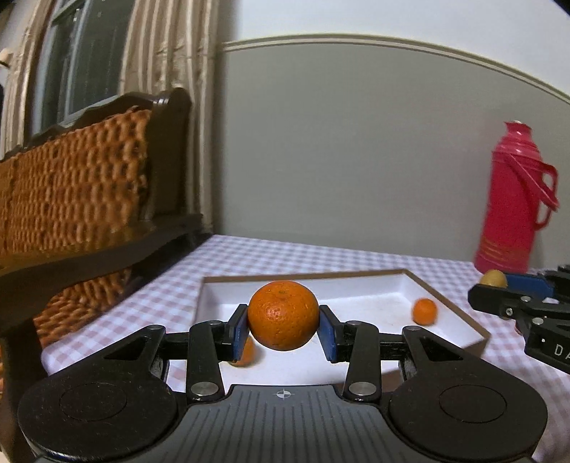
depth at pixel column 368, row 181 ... 63.8cm
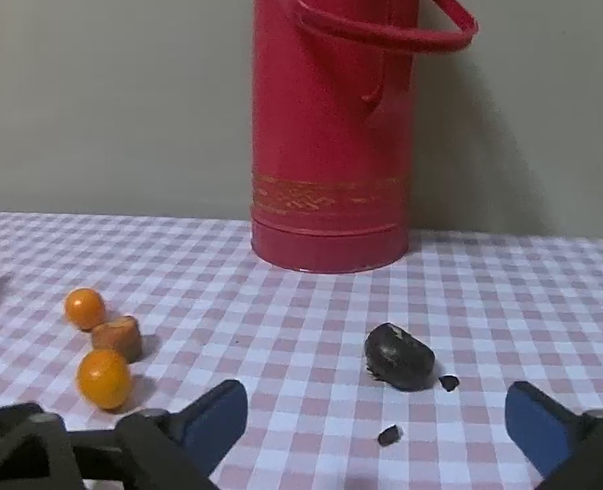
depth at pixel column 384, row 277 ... 42.1cm
